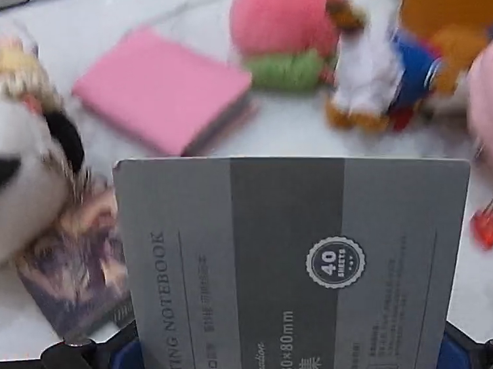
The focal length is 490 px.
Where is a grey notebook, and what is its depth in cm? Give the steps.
Location: (292, 287)
Edge pixels: (130, 290), (450, 290)
Size in pixels = 450 − 130 = 320 px
Real size ≈ 7.5 cm
Distance from the camera = focal length × real size ÷ size in pixels = 490 × 7.5 ÷ 320 = 11.5 cm
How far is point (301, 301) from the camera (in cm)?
11.0
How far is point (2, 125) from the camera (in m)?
0.175
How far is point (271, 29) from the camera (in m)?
0.286
